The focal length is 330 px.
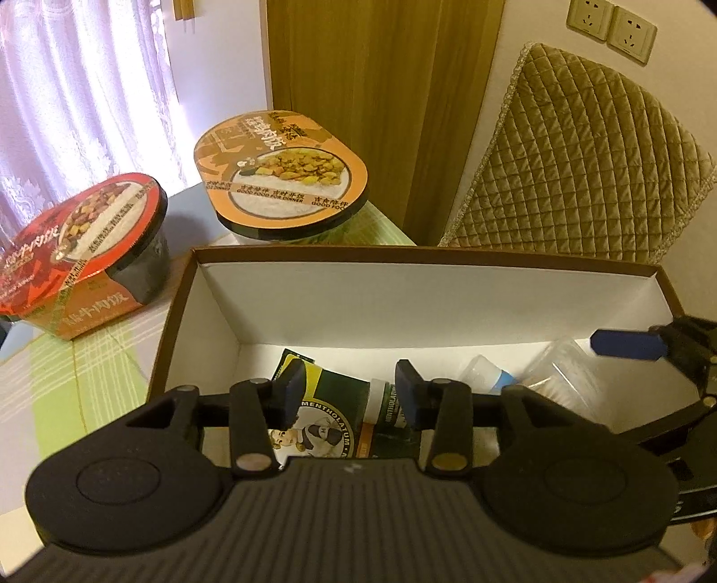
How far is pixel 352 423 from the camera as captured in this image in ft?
0.72

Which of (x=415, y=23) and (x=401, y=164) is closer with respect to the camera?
(x=415, y=23)

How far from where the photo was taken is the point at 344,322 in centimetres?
23.3

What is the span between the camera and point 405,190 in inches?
27.48

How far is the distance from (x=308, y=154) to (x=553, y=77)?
49.4 cm

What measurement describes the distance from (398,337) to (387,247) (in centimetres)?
9.5

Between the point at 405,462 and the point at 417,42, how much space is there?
56.8 cm

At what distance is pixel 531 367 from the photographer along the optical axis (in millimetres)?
258

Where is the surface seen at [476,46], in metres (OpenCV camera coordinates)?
(0.239, -0.469, 0.498)

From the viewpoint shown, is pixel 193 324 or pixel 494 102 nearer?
pixel 193 324

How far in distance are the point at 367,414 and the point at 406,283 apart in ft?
0.32

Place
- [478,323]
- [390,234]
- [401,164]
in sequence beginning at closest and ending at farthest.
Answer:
[478,323]
[390,234]
[401,164]

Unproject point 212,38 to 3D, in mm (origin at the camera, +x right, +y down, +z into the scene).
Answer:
(-248, -434, 428)

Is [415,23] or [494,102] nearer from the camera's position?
[415,23]

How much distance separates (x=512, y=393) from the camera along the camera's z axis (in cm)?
8.9

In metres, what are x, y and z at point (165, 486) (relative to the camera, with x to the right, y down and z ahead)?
(-0.035, 0.037, 0.047)

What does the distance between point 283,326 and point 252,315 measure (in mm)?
25

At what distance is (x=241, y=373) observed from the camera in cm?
24.5

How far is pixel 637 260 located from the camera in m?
0.43

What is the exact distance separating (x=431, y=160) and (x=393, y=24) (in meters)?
0.34

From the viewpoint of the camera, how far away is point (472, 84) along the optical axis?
0.58 metres

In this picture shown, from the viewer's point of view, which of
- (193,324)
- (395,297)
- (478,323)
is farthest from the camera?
(478,323)

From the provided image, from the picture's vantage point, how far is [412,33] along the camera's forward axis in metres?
0.41
